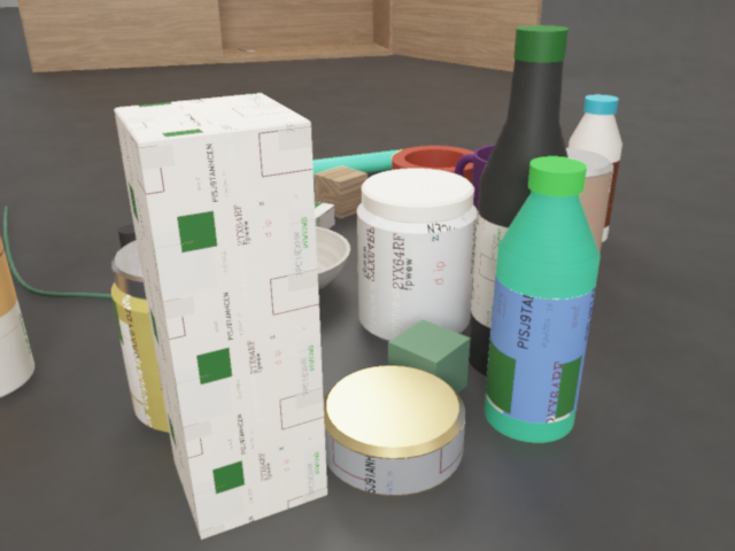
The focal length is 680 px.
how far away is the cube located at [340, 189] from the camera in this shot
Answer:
~74.4cm
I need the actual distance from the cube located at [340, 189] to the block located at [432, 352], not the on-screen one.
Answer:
~34.3cm
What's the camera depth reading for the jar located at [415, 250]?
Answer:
~47.9cm
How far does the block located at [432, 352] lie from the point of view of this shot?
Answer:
~44.0cm
